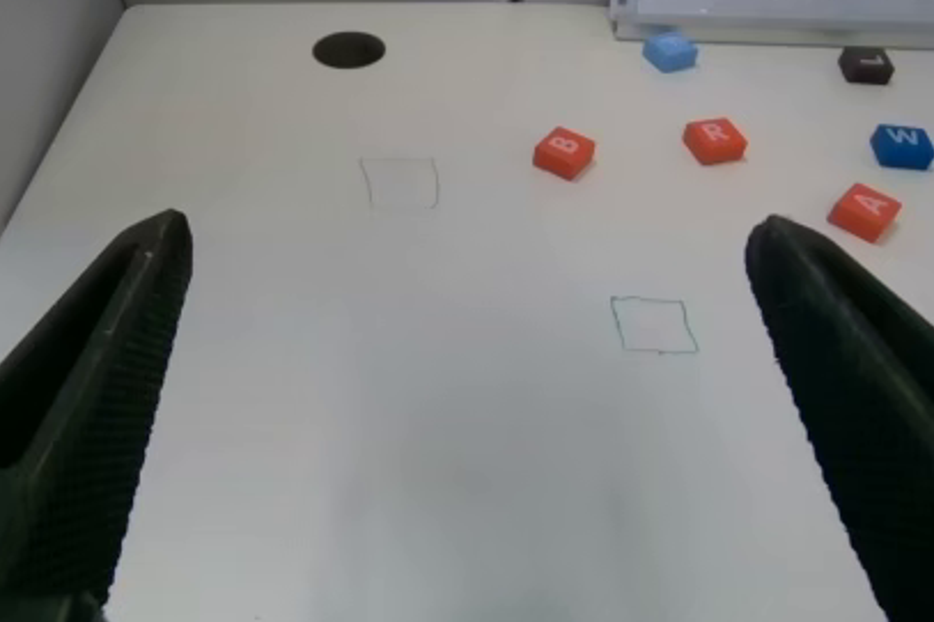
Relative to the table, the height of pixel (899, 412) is 23.6 cm.
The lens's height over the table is 30.8 cm.
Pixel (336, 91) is 0.0 cm above the table.
